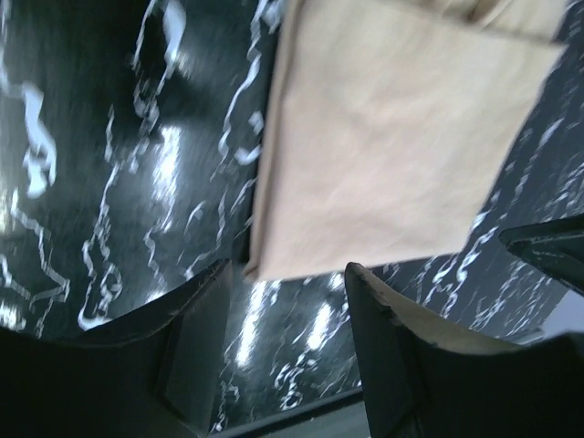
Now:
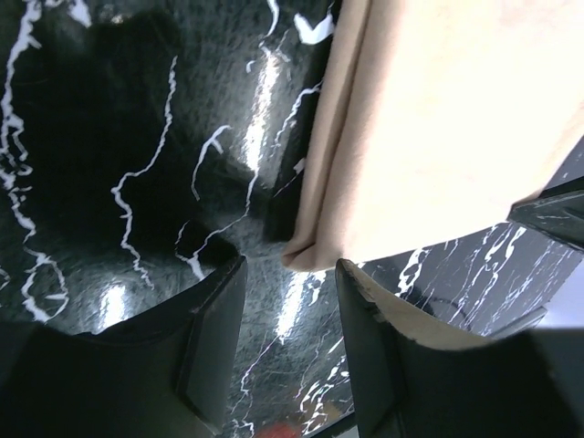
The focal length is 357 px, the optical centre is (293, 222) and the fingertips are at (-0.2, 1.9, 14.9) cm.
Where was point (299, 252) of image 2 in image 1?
[250, 271]
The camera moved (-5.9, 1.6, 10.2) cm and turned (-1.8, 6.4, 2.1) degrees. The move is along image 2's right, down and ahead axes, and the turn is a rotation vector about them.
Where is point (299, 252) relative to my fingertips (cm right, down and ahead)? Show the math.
In image 1: (250, 271)
Lens distortion: small
Corrected for the turn = (250, 271) rotated by (1.8, -6.4, -2.1) degrees = (211, 263)
Parallax in x = 211 - 299 = -88 px
Pixels from centre = 211 - 293 = -82 px
Depth = (focal length * move right - pixels from centre * move ahead) / parallax = (357 * (-5.9) - (-82) * 10.2) / (-88) = (-2106.3 - (-836.4)) / (-88) = -1269.9 / (-88) = 14.4 cm
Right of the camera = (x - centre x) * depth / focal length = (299 - 293) * 14.4 / 357 = 0.2 cm
Down from the camera = (y - centre y) * depth / focal length = (252 - 222) * 14.4 / 357 = 1.2 cm
Offset = (right, down, depth) - fingertips = (0.2, 1.2, 14.4) - (-0.2, 1.9, 14.9) = (0.4, -0.7, -0.5) cm
Between the fingers? yes
